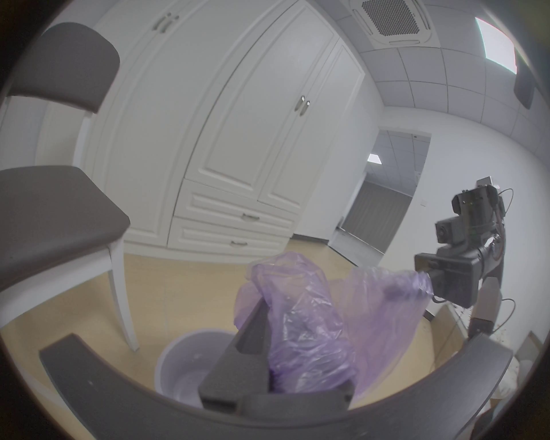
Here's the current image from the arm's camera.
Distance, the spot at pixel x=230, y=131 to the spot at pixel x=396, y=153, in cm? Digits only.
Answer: 455.4
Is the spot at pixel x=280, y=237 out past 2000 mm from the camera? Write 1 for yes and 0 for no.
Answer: 0
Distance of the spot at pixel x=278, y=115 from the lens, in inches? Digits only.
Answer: 25.9
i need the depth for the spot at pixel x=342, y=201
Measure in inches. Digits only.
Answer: 91.9
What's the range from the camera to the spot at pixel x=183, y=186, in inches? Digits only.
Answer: 22.8
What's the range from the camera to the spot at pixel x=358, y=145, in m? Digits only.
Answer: 1.951
